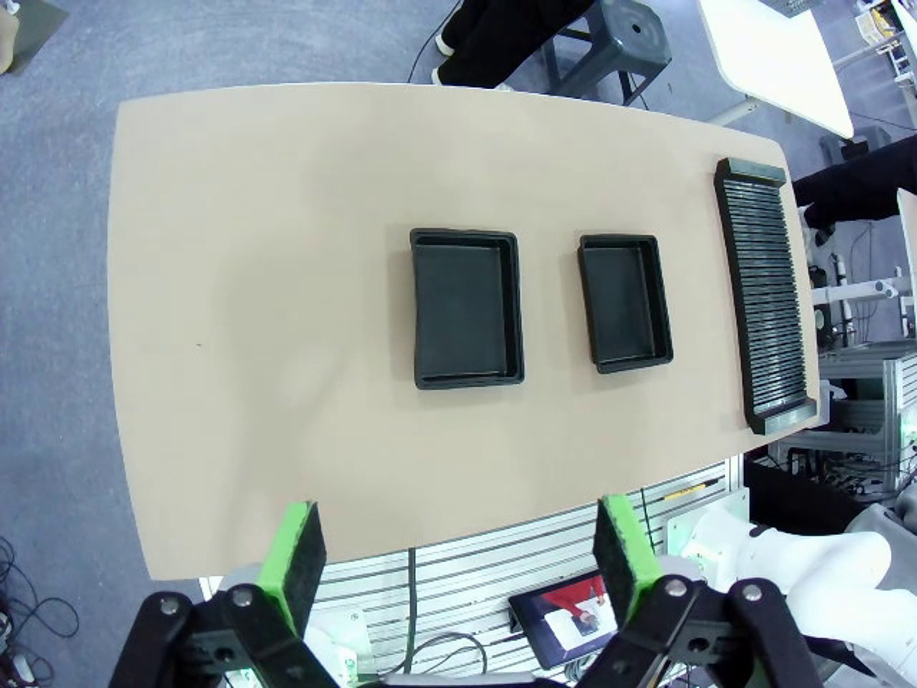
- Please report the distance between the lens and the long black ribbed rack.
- approx. 31.6 in
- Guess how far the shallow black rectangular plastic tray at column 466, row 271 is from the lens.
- approx. 25.4 in
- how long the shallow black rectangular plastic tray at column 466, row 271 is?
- approx. 7.4 in
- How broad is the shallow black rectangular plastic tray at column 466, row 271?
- approx. 5.1 in
